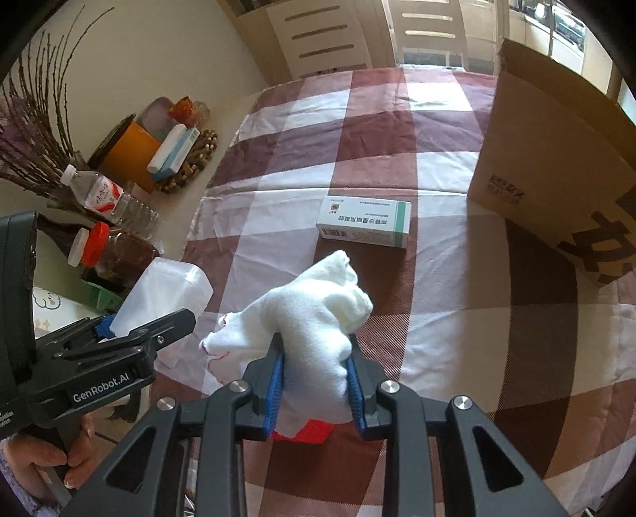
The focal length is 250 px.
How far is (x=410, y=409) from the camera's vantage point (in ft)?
0.21

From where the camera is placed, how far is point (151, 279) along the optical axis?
0.563 ft

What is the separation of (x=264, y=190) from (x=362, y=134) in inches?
6.44

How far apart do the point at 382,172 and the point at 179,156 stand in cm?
39.0

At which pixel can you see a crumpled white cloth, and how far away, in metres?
(313, 325), 0.096 metres

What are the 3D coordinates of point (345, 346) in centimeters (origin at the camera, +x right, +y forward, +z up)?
(1.3, 9.6, -2.9)

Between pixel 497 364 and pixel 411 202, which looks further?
pixel 411 202

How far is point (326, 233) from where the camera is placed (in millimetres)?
255

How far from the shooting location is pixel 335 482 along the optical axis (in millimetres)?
178

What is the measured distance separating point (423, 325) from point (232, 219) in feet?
0.90

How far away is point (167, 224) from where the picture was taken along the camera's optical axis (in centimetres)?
38.4

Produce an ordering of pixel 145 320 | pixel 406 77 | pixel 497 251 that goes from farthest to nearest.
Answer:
pixel 406 77 > pixel 497 251 > pixel 145 320

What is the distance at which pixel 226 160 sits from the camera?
1.255 feet

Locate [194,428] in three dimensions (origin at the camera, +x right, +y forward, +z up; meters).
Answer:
(-0.040, 0.063, -0.052)

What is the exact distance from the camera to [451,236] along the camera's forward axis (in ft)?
0.73

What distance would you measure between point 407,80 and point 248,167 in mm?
342

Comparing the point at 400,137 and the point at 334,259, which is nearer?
the point at 334,259

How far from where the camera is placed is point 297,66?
796 mm

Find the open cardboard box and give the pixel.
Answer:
[557,151]

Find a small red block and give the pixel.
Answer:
(308,431)

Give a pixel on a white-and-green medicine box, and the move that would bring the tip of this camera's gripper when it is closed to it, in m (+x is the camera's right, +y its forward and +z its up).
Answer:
(366,226), offset (0.049, 0.094, 0.082)
